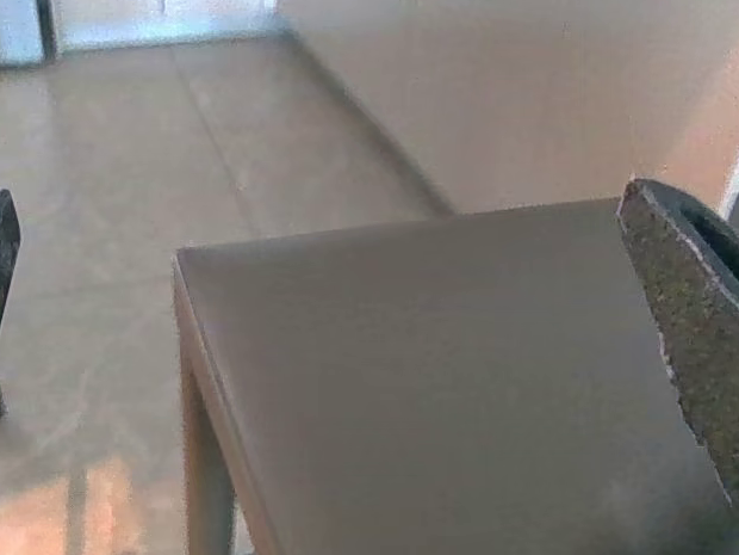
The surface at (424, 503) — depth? 16.1 inches
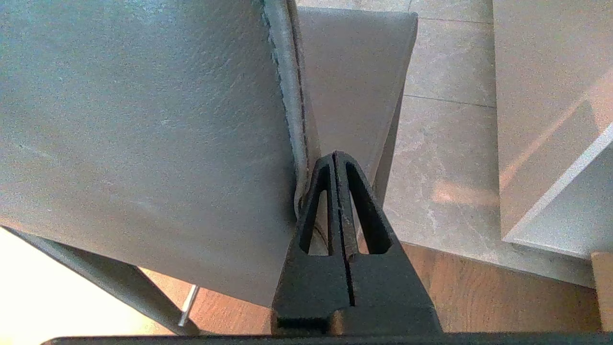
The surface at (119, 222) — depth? 7.4 inches
